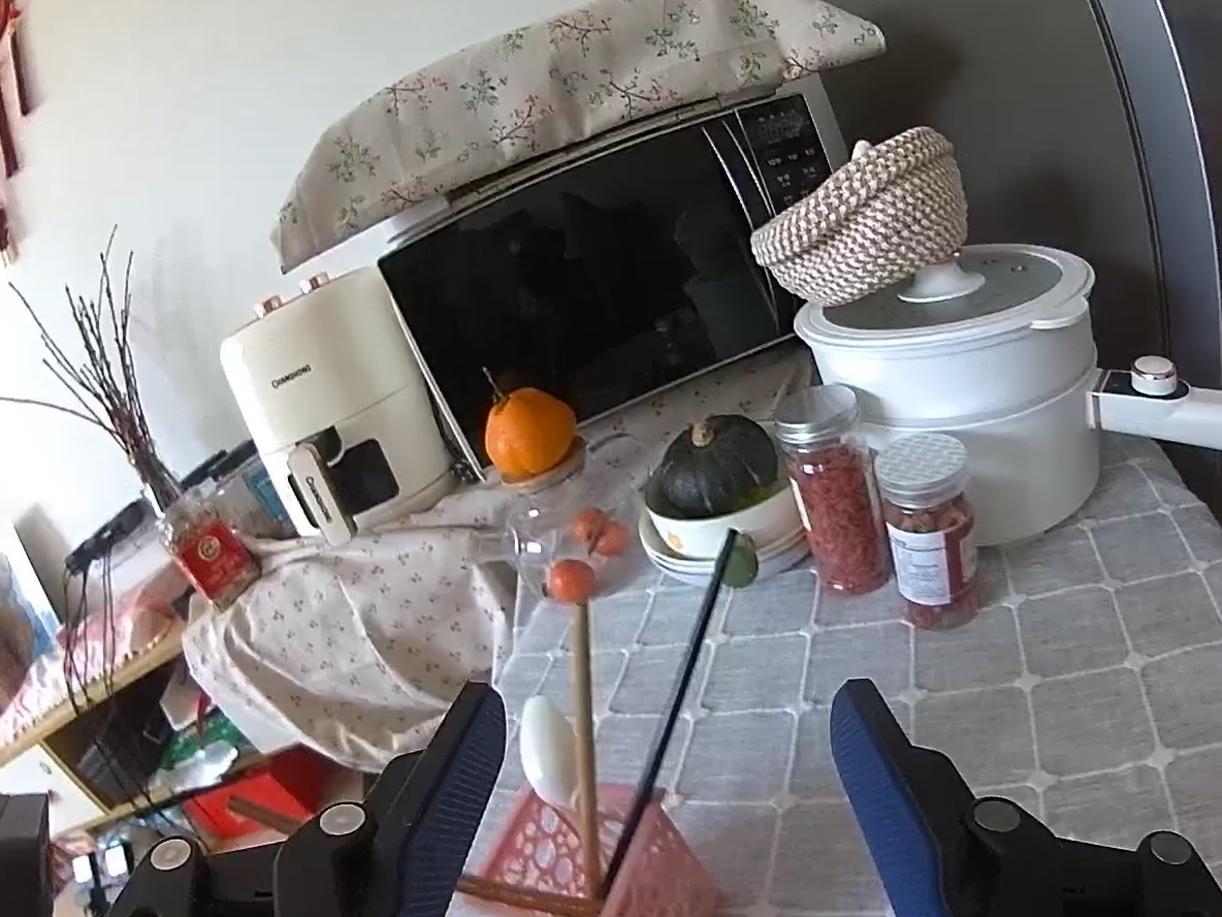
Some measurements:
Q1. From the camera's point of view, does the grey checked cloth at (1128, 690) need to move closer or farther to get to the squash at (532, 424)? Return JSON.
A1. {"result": "farther"}

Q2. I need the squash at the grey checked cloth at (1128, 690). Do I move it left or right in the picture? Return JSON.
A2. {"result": "right"}

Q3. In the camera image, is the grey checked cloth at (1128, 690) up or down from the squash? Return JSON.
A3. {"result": "down"}

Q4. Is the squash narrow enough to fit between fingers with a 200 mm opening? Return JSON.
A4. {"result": true}

